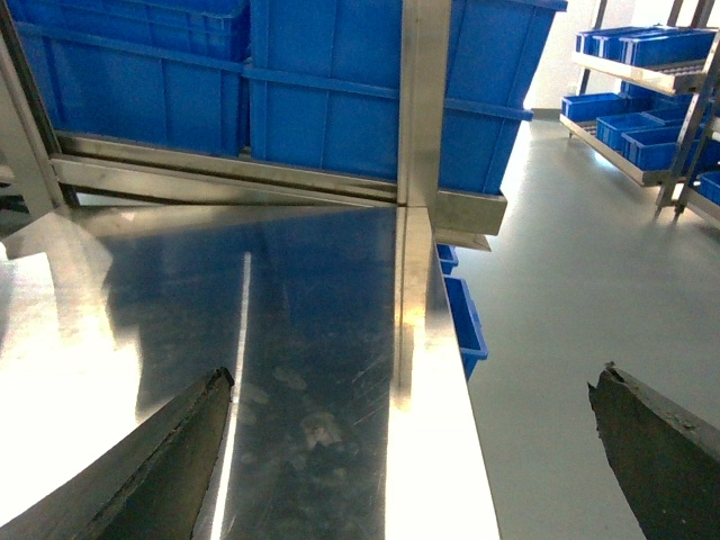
[request] Point column 352, row 136 vs point column 56, row 516: is the first one nearer the camera?
[reply] Nope.
[request] checking depth order, point column 412, row 29 or point column 425, row 183 nearer the camera?
[reply] Point column 412, row 29.
[request] Let me check the distance from point column 56, row 516 to point column 384, row 51. Roughly is fine.
[reply] 754 millimeters.
[request] Say the depth of point column 264, row 47. Roughly is fine.
[reply] 712 millimeters.
[request] Depth estimate for point column 407, row 47, please. Roughly is fine.
[reply] 631 millimeters.
[request] Estimate the distance from the camera to point column 384, row 51. Roughly is fine.
[reply] 703 millimeters.
[request] Calculate the distance from point column 425, row 183 to point column 412, row 29. Roughly is fine.
[reply] 221 millimeters.
